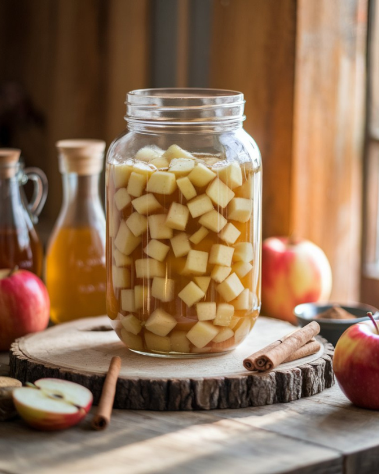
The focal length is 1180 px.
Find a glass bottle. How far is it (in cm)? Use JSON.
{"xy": [182, 224], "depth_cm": 102.3}
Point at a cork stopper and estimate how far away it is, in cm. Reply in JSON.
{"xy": [81, 156], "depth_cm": 125.5}
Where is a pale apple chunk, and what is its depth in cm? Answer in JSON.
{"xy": [126, 239], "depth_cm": 104.8}
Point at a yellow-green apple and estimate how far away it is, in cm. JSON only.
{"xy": [293, 276], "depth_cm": 138.8}
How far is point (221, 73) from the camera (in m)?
1.534
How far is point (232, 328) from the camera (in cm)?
105.7
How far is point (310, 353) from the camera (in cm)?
106.4
